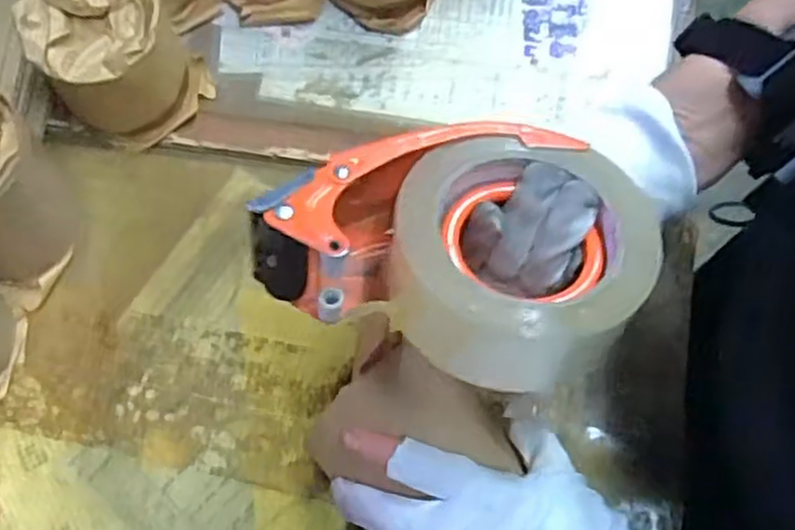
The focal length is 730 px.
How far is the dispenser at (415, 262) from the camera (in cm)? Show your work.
Opposite edges: (256, 199), (603, 353)
True size ~ 17.7 cm
Size in pixels = sqrt((603 - 256)**2 + (353 - 199)**2) = 380 px
Distance from the camera = focal length * true size / size in pixels = 730 * 17.7 / 380 = 34.0 cm
